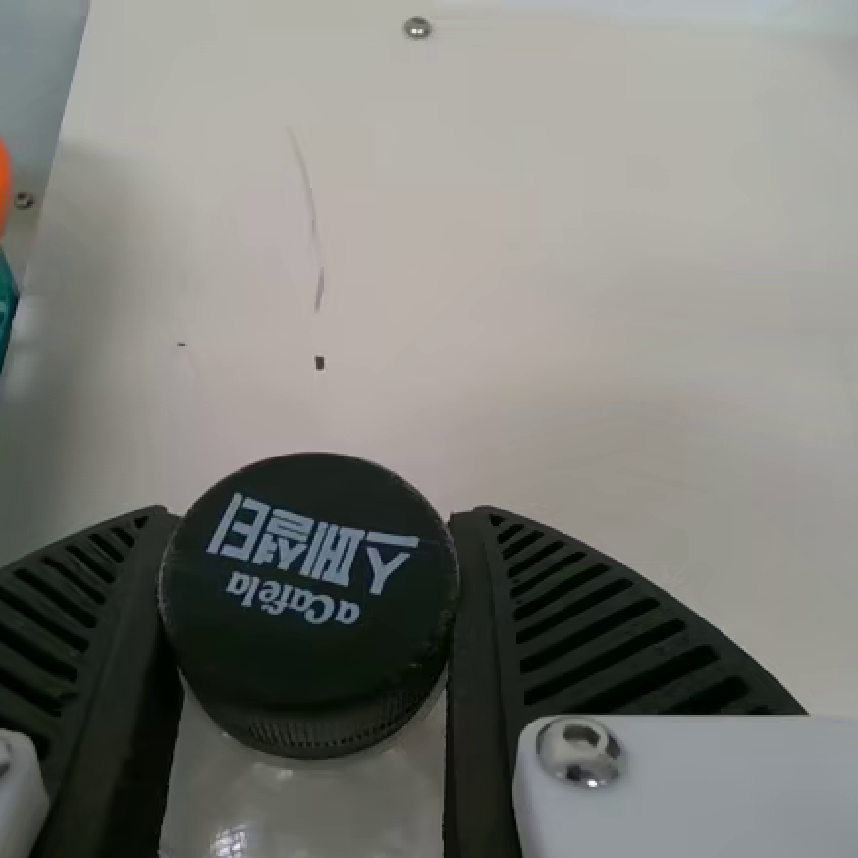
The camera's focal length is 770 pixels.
Q1. Grasp planning: width of the black cap?
A1. 3.7 centimeters

Q2. Say the depth of the black cap.
A2. 9.9 centimeters

